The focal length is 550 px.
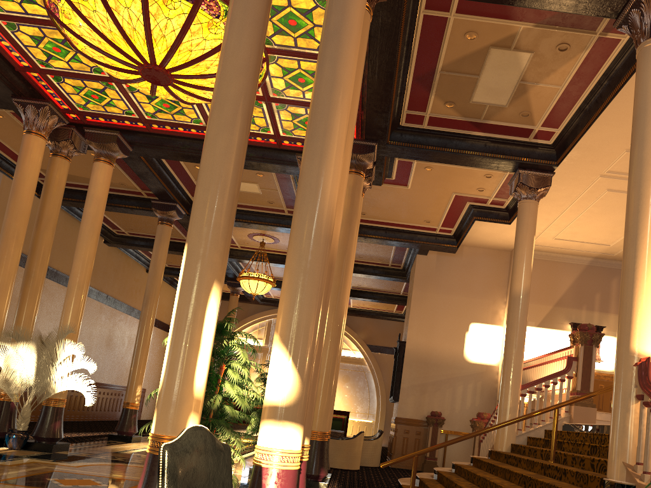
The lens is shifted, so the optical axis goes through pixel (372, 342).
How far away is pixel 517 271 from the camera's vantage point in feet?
31.9

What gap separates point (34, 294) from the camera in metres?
10.0

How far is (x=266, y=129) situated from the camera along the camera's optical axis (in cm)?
1008

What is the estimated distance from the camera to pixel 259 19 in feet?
15.4

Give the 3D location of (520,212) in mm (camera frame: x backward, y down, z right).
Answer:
(-9929, -2334, 2686)

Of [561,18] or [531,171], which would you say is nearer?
[561,18]

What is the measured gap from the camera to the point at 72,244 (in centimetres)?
1650

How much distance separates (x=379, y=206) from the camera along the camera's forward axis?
13.1 m

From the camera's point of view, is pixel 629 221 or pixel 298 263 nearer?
pixel 298 263

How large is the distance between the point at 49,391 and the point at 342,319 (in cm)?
510

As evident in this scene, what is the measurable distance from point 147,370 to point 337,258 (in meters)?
17.0

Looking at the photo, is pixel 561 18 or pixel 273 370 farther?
pixel 561 18

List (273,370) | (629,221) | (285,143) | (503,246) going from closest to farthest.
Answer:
(273,370), (629,221), (285,143), (503,246)

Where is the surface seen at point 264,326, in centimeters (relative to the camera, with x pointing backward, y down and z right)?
(-2633, -77, -498)

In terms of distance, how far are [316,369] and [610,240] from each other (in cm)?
1123

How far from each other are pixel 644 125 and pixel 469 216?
24.3ft

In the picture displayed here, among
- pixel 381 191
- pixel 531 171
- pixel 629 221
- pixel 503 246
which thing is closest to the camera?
pixel 629 221

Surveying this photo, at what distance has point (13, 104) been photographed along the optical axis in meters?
9.68

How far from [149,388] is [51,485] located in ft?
60.5

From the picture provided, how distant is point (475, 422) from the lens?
11010 millimetres

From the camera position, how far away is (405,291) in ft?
70.1

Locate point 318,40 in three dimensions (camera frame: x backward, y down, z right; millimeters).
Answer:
(-7498, -4100, -747)

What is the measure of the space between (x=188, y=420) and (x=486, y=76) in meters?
6.42
